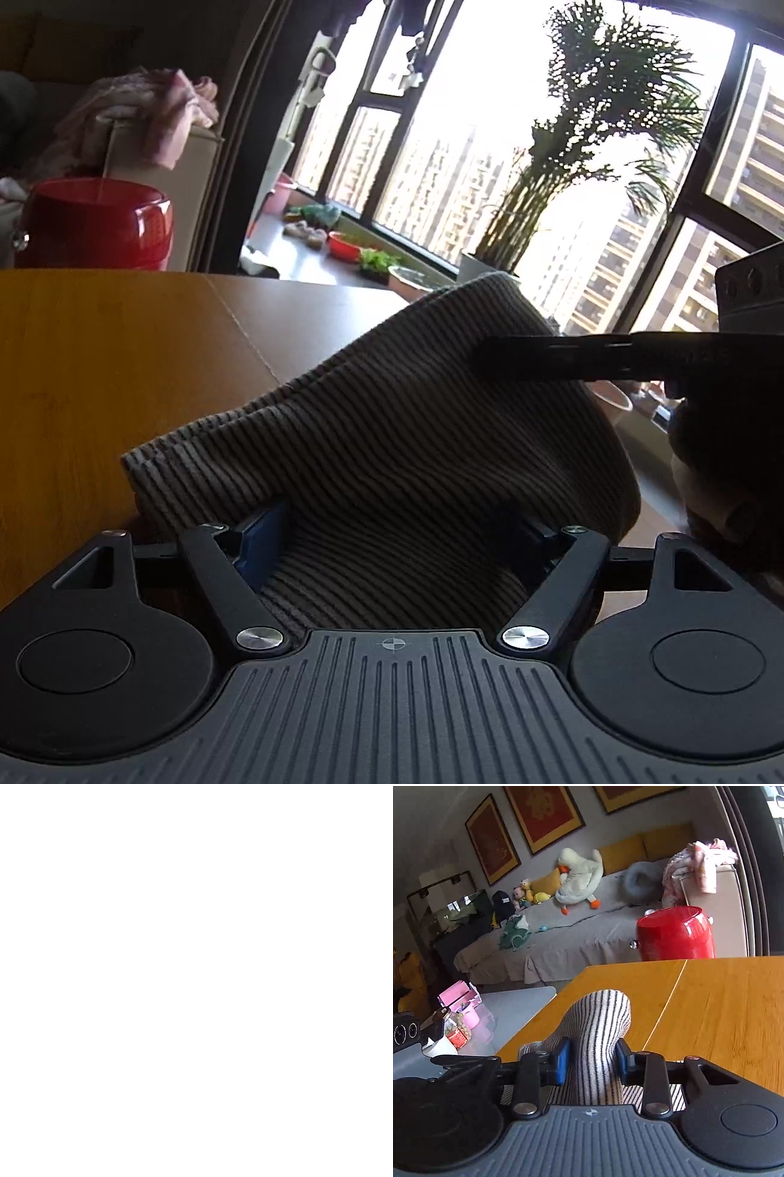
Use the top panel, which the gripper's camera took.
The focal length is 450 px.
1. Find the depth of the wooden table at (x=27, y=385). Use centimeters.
20.6cm
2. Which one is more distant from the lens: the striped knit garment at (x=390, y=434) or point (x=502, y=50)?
point (x=502, y=50)
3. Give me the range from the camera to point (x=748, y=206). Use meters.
1.411m
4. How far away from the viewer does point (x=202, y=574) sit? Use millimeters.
76mm
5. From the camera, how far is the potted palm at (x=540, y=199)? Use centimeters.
192.4cm
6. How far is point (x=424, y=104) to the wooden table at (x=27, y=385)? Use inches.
125.1in
